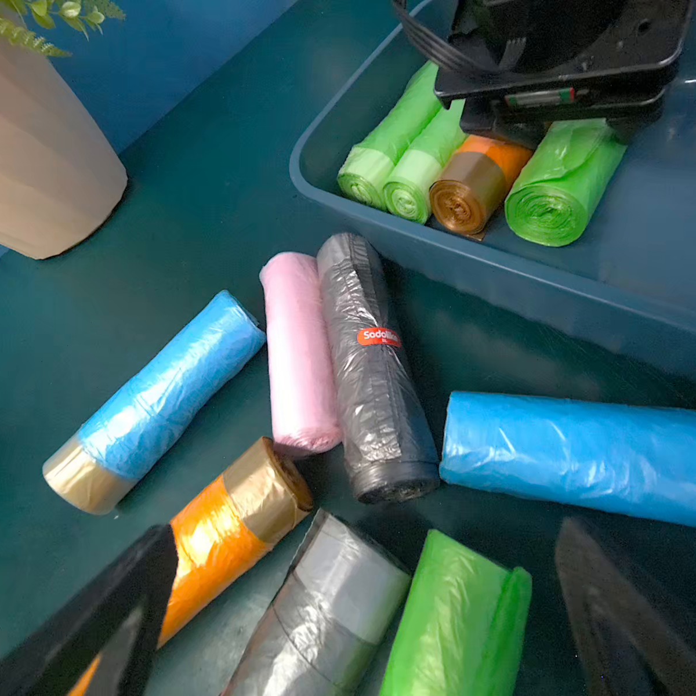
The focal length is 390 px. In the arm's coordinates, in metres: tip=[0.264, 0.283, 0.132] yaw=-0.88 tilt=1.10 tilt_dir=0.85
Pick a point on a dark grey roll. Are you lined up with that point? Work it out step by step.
Dark grey roll: at (387, 433)
Where the gripper would land if lowered straight down: (421, 587)
Error right in the image ≈ -0.010 m
Error up in the image ≈ 0.059 m
Image right, in the arm's axes = (cos(yaw), sin(yaw)) = (cos(-0.88), sin(-0.88)) = (0.637, -0.771)
Image up, in the arm's axes = (-sin(yaw), cos(yaw)) = (0.771, 0.637)
Move = error right × image right + error up × image up = -0.010 × (0.637, -0.771) + 0.059 × (0.771, 0.637) = (0.039, 0.045) m
New position = tip + move = (0.264, 0.283) + (0.039, 0.045) = (0.303, 0.328) m
Distance to move = √(0.039² + 0.045²) = 0.060 m
Lined up (within 0.02 m)? 0.060 ≥ 0.02, so no
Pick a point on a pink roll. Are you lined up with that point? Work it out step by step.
Pink roll: at (301, 373)
Where the gripper would land if lowered straight down: (421, 587)
Error right in the image ≈ -0.062 m
Error up in the image ≈ 0.103 m
Image right, in the arm's axes = (cos(yaw), sin(yaw)) = (cos(-0.88), sin(-0.88)) = (0.637, -0.771)
Image up, in the arm's axes = (-sin(yaw), cos(yaw)) = (0.771, 0.637)
Move = error right × image right + error up × image up = -0.062 × (0.637, -0.771) + 0.103 × (0.771, 0.637) = (0.040, 0.113) m
New position = tip + move = (0.264, 0.283) + (0.040, 0.113) = (0.304, 0.396) m
Distance to move = √(0.040² + 0.113²) = 0.120 m
Lined up (within 0.02 m)? 0.120 ≥ 0.02, so no
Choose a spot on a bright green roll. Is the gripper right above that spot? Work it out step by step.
Bright green roll: at (557, 192)
Where the gripper would land if lowered straight down: (421, 587)
Error right in the image ≈ 0.096 m
Error up in the image ≈ 0.175 m
Image right, in the arm's axes = (cos(yaw), sin(yaw)) = (cos(-0.88), sin(-0.88)) = (0.637, -0.771)
Image up, in the arm's axes = (-sin(yaw), cos(yaw)) = (0.771, 0.637)
Move = error right × image right + error up × image up = 0.096 × (0.637, -0.771) + 0.175 × (0.771, 0.637) = (0.196, 0.037) m
New position = tip + move = (0.264, 0.283) + (0.196, 0.037) = (0.460, 0.320) m
Distance to move = √(0.196² + 0.037²) = 0.199 m
Lined up (within 0.02 m)? 0.199 ≥ 0.02, so no
